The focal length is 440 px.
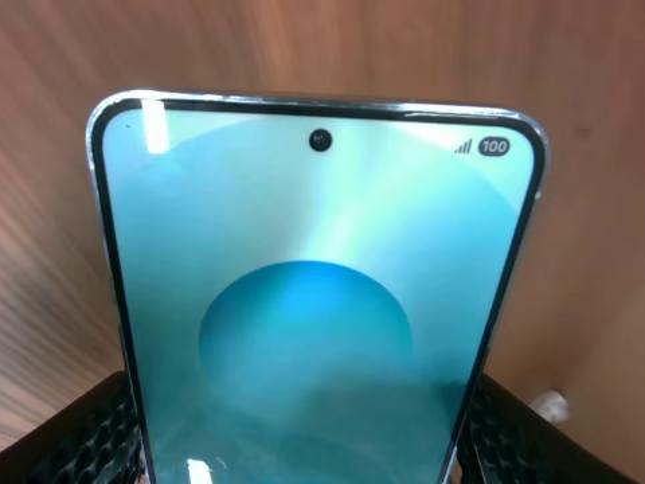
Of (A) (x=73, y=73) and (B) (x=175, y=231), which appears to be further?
(A) (x=73, y=73)

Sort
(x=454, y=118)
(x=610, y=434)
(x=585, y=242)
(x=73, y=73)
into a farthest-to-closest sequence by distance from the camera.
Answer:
(x=610, y=434) → (x=585, y=242) → (x=73, y=73) → (x=454, y=118)

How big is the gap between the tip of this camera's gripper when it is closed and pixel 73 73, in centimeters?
15.6

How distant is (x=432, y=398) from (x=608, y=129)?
31.8 centimetres

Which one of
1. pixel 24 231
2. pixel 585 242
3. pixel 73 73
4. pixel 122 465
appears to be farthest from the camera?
pixel 585 242

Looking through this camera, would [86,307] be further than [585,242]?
No

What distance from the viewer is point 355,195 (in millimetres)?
70

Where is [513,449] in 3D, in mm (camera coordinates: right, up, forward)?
(32, -35, 74)

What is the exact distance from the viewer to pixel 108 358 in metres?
0.297

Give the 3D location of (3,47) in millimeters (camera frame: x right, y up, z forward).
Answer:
(-118, 72, 153)

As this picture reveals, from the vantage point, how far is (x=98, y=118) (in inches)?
2.49

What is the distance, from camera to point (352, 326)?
81mm

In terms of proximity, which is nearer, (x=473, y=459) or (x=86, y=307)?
(x=473, y=459)

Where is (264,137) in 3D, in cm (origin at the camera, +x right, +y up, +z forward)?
(-0.9, 1.6, 6.6)

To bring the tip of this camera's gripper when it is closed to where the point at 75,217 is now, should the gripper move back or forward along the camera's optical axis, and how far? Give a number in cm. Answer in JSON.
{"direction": "forward", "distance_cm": 11.7}

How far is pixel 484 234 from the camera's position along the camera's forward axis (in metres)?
0.074

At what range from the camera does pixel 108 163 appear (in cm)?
6.6

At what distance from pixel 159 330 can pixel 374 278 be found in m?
0.040

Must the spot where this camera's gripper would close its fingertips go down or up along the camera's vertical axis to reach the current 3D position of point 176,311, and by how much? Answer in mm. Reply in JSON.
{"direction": "up", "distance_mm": 21}

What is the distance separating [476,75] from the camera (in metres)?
0.244

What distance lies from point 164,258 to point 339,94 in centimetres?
17.0

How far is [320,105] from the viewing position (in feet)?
0.214

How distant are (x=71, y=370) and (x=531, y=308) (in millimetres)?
462

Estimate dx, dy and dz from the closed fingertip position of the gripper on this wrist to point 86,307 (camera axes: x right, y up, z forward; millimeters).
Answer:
(-137, -6, 161)

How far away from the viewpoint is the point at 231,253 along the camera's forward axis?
0.241 feet

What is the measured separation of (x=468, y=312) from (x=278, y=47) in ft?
0.513
